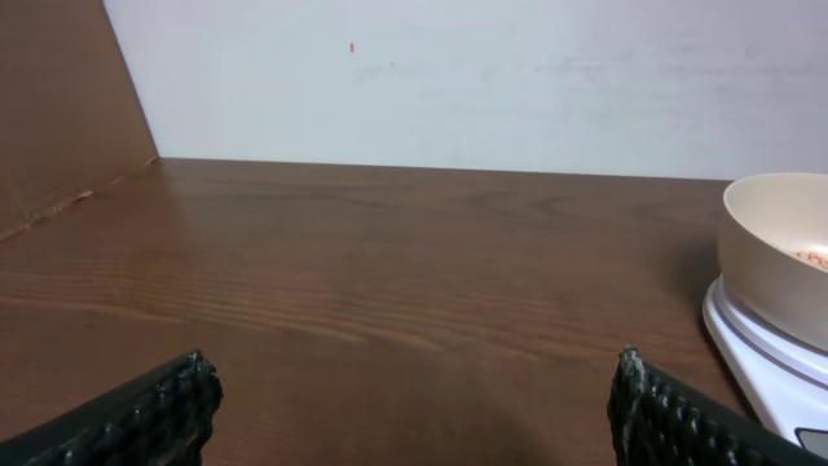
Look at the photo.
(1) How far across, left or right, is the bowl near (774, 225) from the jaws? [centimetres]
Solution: right by 28.8
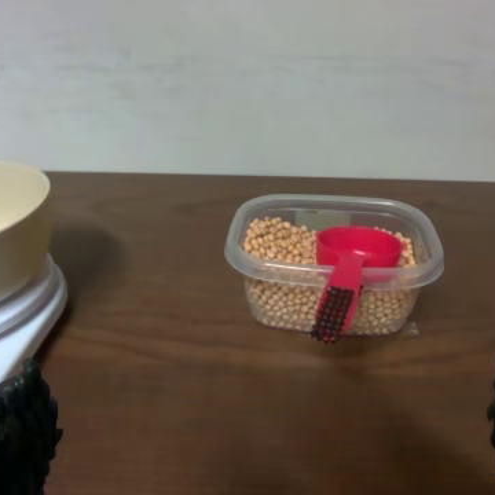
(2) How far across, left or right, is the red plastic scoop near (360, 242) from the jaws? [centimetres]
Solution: right by 7.6
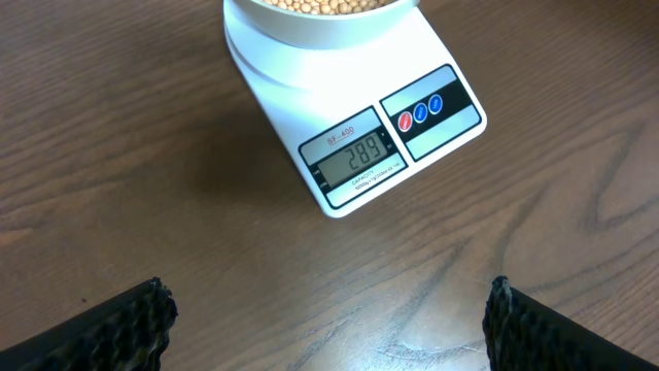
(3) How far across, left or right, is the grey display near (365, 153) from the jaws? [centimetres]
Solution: right by 2.5
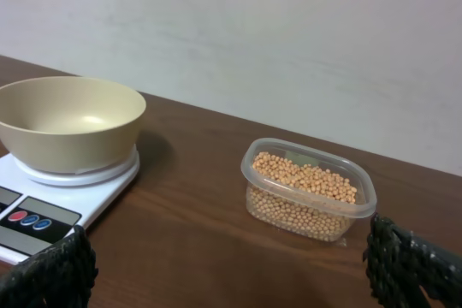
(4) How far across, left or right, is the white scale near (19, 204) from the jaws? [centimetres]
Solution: left by 21.2
